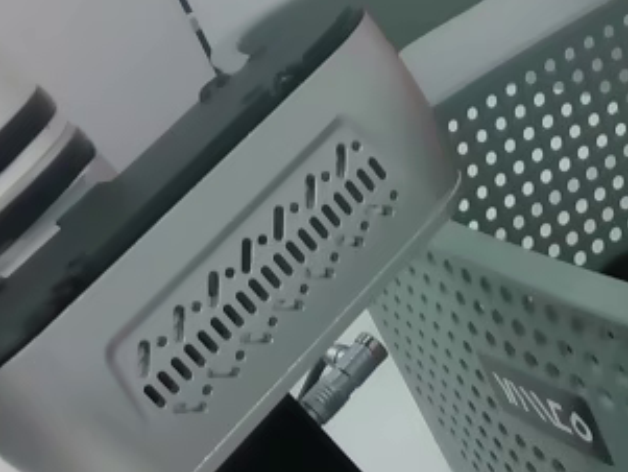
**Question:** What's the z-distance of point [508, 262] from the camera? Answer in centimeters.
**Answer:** 29.3 cm

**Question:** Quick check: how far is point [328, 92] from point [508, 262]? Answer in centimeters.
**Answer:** 8.5 cm

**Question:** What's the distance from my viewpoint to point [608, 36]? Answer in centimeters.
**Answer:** 51.4 cm

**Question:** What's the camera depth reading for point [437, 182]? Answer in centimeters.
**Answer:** 24.1 cm

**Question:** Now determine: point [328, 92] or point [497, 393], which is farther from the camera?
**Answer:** point [497, 393]

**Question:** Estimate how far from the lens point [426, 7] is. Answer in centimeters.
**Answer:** 48.2 cm

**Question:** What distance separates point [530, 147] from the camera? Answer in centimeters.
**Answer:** 51.1 cm

